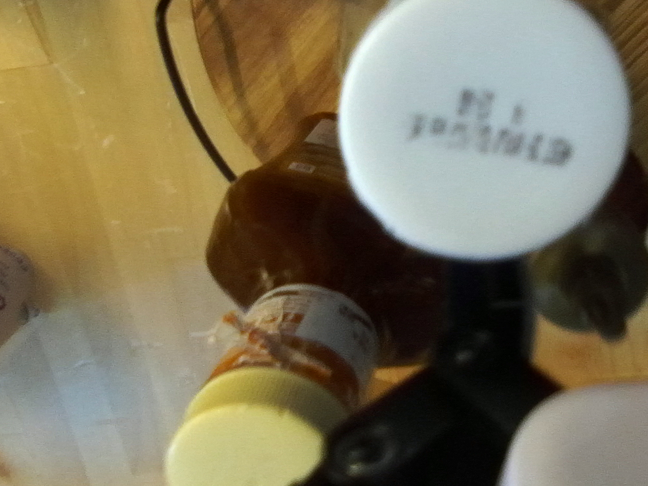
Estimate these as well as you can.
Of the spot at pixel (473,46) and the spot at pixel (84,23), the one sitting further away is the spot at pixel (84,23).
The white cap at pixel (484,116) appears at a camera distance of 3.5 inches.
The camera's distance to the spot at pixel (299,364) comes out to 5.5 inches.
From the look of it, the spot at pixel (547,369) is 14.6 inches from the camera.
